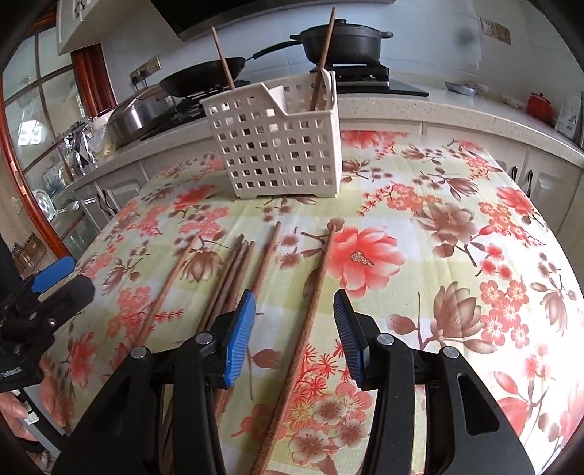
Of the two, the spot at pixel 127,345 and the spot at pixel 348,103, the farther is the spot at pixel 348,103.
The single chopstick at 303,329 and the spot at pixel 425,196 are 21.9 cm apart.
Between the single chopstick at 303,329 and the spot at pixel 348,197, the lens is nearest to the single chopstick at 303,329.
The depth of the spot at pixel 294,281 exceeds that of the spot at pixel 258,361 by 4.8 cm.
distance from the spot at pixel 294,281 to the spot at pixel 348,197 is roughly 13.5 cm
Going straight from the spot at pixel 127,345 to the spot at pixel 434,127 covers 56.0 cm.
